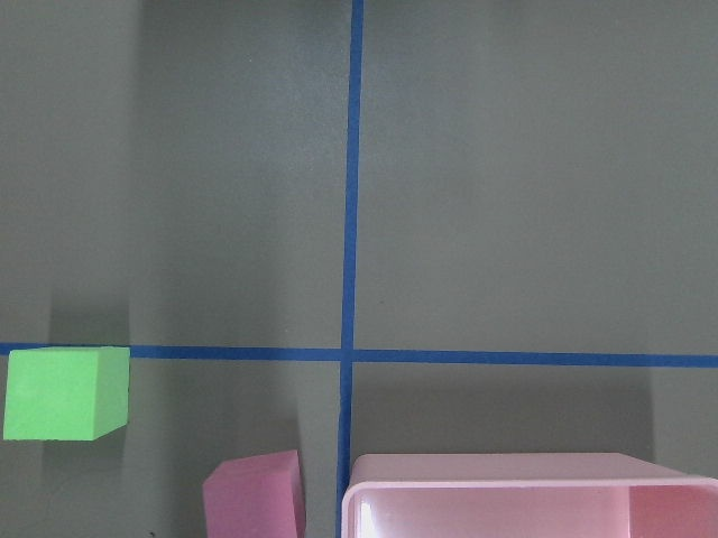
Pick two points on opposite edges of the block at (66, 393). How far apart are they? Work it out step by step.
Actual size: about 6.2 cm
Endpoints: (66, 348), (66, 439)
Size in the image = 439 - 348 = 91 px
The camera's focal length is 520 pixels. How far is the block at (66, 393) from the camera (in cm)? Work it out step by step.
Depth = focal length * actual size / size in the image = 520 * 6.2 / 91 = 35.4 cm
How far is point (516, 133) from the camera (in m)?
0.444
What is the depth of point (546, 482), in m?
0.331
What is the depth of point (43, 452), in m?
0.407
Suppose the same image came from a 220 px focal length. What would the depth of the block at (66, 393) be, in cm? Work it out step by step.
Depth = focal length * actual size / size in the image = 220 * 6.2 / 91 = 15.0 cm
